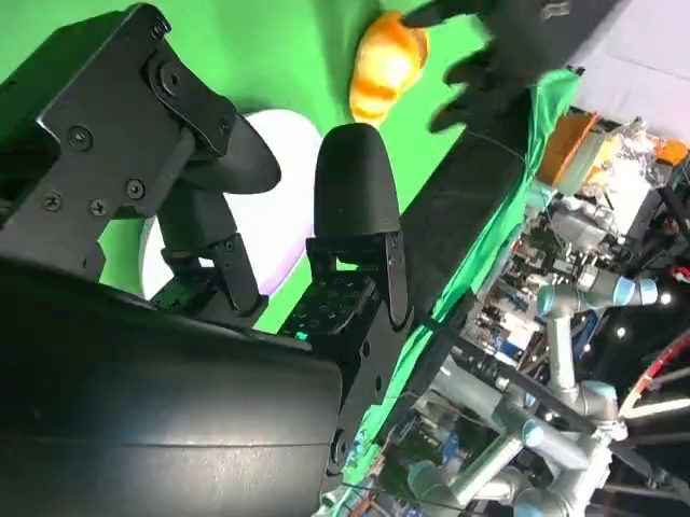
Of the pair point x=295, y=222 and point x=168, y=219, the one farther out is point x=295, y=222.
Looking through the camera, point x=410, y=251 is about 35 inches away.
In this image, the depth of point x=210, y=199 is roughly 5 inches.
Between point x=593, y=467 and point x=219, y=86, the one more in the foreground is point x=219, y=86.
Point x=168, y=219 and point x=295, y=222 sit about 10 inches from each other.
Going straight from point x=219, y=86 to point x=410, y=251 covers 27 inches.
